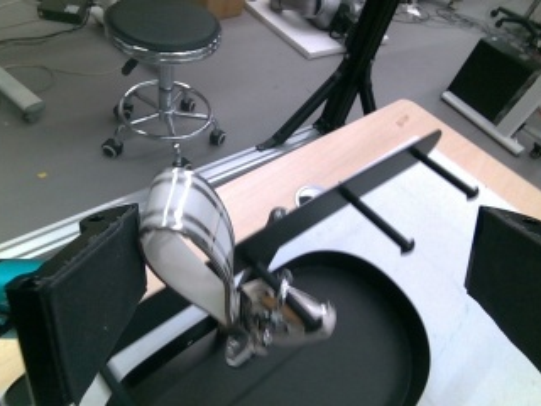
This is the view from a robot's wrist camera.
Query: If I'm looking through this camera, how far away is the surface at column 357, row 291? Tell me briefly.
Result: Maybe 36.7 centimeters.
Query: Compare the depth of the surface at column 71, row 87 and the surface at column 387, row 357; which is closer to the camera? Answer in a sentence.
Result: That's the surface at column 387, row 357.
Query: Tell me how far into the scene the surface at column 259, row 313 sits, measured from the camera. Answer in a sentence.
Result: The camera is 15.1 centimeters from the surface at column 259, row 313.
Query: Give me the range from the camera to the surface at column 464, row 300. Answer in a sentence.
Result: The depth is 39.3 centimeters.
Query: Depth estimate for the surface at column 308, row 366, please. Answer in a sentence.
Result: I'd estimate 31.0 centimeters.
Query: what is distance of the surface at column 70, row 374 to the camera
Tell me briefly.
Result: 6.3 centimeters from the camera.
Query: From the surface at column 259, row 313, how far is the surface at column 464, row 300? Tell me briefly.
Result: Looks like 32.7 centimeters.
